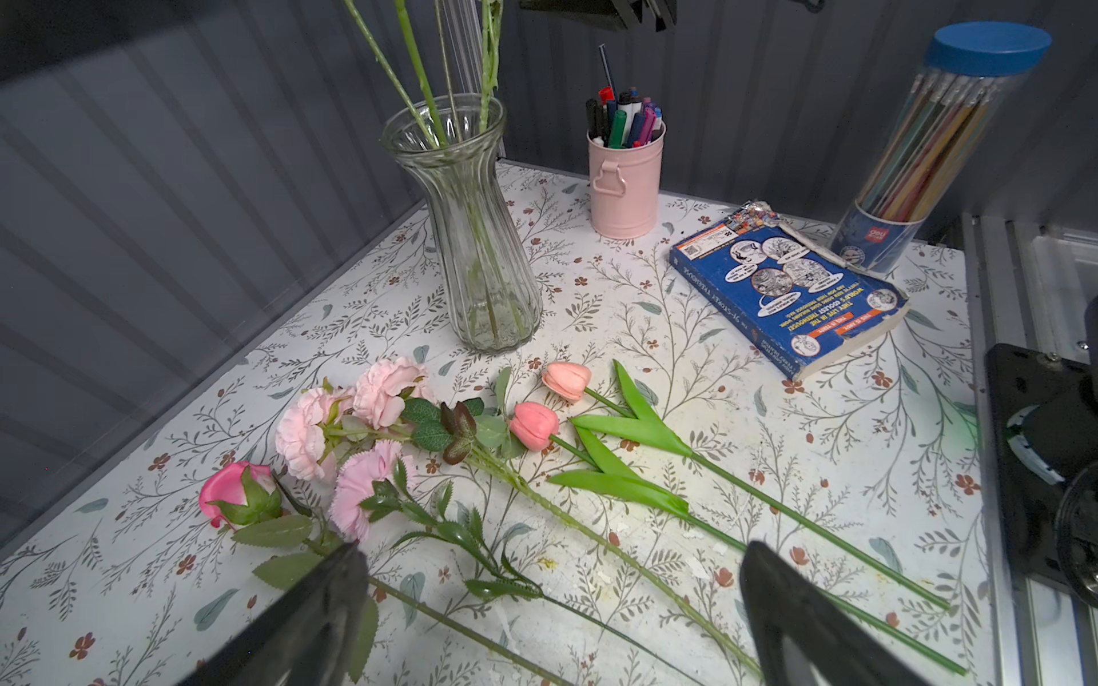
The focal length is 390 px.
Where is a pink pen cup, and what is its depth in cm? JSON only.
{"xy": [623, 170], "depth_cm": 44.8}
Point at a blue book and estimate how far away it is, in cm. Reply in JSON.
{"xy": [810, 308], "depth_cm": 37.8}
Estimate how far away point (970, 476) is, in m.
0.296
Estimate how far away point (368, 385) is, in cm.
34.5
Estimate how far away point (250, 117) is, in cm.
43.5
